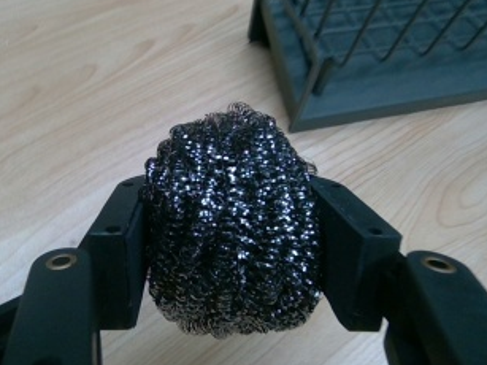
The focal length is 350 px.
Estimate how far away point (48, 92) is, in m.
0.234
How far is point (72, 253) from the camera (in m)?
0.072
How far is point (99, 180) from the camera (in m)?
0.203
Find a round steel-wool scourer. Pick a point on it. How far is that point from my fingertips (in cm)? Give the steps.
Where the fingertips would meet: pixel (223, 205), depth ≈ 11.4 cm
Round steel-wool scourer: pixel (233, 251), depth ≈ 7.9 cm
Forward = object depth − fingertip depth = 7.9 − 11.4 = -3.5 cm
Right of the fingertips ≈ 0.0 cm
Down from the fingertips ≈ 0.8 cm
Distance = √(forward² + right² + down²) = √((-3.5)² + 0.0² + 0.8²) = 3.6 cm
